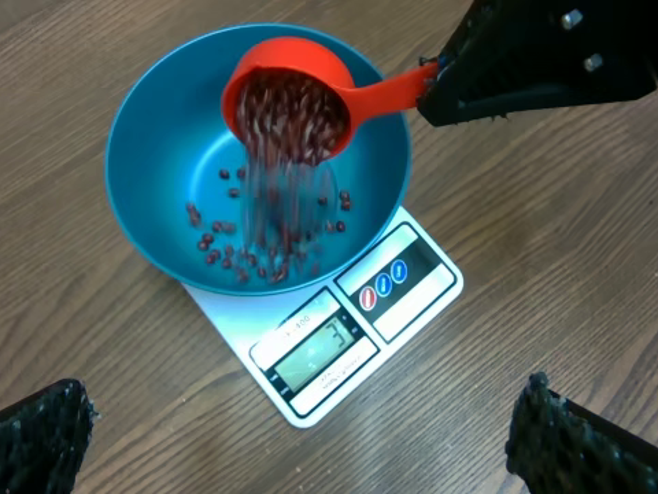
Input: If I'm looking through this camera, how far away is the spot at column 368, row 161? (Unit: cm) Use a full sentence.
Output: The distance between the lens and the spot at column 368, row 161 is 29.6 cm.
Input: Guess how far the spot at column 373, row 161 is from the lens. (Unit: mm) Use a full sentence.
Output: From the viewpoint of this photo, the spot at column 373, row 161 is 289 mm away.
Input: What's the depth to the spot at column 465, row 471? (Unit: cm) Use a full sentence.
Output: Measured from the camera, the spot at column 465, row 471 is 28.6 cm away.
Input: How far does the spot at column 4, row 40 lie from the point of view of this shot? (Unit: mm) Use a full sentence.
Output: In this image, the depth of the spot at column 4, row 40 is roughly 390 mm.
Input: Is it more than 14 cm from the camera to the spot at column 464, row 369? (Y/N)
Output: Y.
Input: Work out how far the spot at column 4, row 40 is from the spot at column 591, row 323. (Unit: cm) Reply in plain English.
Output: Straight-line distance, the spot at column 4, row 40 to the spot at column 591, row 323: 54.3 cm.
